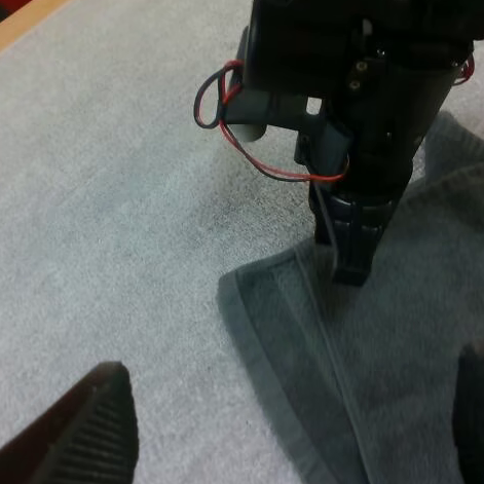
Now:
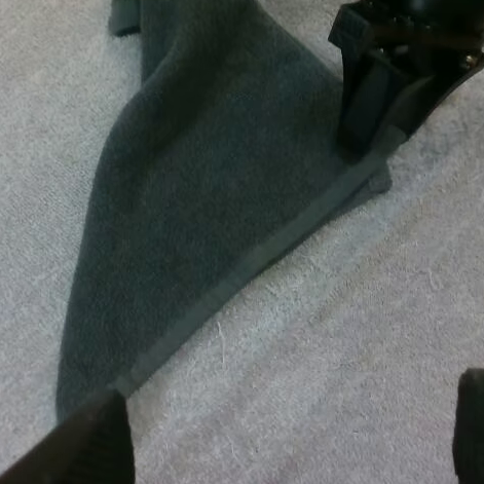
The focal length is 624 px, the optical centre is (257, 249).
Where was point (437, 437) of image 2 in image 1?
out of view
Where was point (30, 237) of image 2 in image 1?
[115, 349]
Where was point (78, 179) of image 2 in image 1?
[157, 296]
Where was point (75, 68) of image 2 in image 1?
[156, 200]
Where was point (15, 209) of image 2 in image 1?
[103, 324]
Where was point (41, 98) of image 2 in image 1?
[127, 226]
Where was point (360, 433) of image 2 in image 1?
out of view
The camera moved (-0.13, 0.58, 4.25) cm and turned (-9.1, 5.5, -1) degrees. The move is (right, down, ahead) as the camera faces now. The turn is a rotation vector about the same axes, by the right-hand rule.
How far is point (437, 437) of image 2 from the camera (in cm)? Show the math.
In image 1: out of view, so can't triangulate
Depth by eye ≈ 34.5 cm
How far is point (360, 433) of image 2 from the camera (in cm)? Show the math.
In image 1: out of view, so can't triangulate
Depth by eye ≈ 34.7 cm
